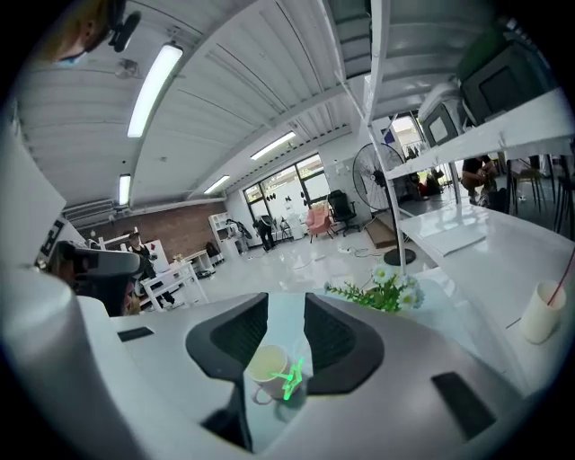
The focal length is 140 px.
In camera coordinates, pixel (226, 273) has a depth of 3.295 metres.
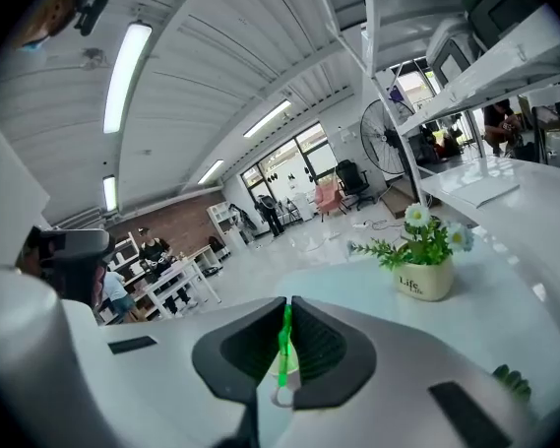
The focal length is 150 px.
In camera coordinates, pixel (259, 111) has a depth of 2.749 metres.
